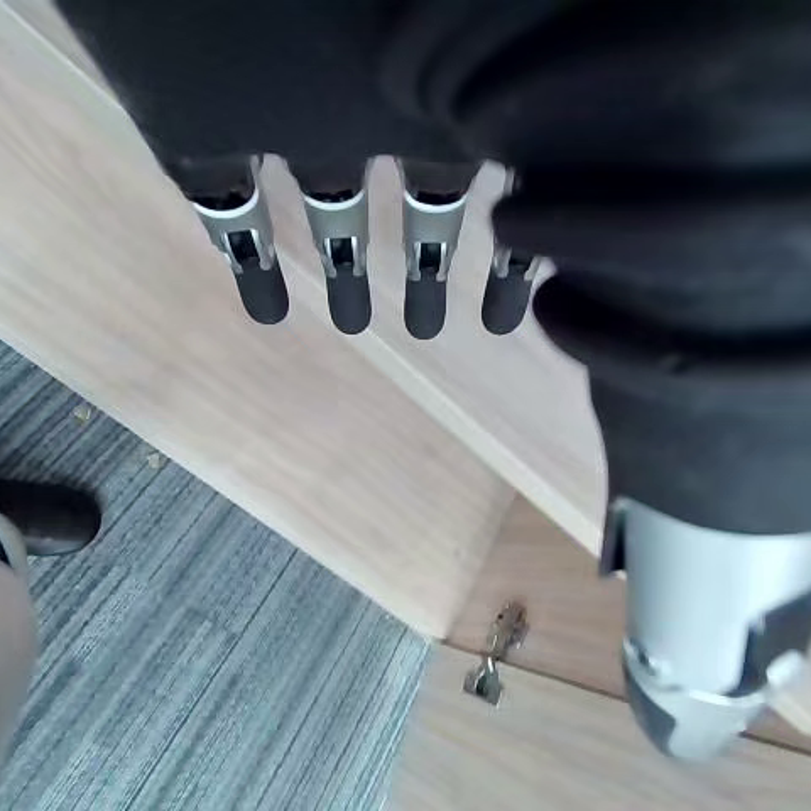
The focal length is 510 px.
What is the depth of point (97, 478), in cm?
55.2
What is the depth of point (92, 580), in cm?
53.2
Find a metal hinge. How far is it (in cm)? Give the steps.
Position in the image: (484, 685)
Endpoints: (479, 697), (516, 603)
Span in the image = sqrt((516 - 479)^2 + (697 - 603)^2) = 101 px
True span ≈ 10.5 cm
Distance from the camera = focal length * true span / span in the image = 510 * 10.5 / 101 = 53.0 cm
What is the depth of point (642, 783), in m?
0.372
